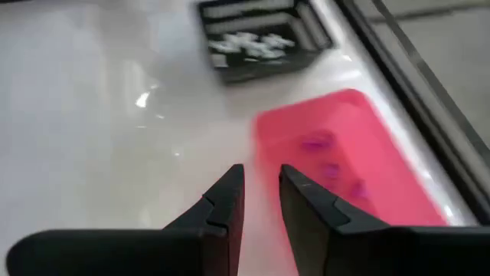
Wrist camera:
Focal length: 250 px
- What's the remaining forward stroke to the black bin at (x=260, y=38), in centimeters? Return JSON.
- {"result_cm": 28.1}
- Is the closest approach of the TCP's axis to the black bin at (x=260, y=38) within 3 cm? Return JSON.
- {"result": false}
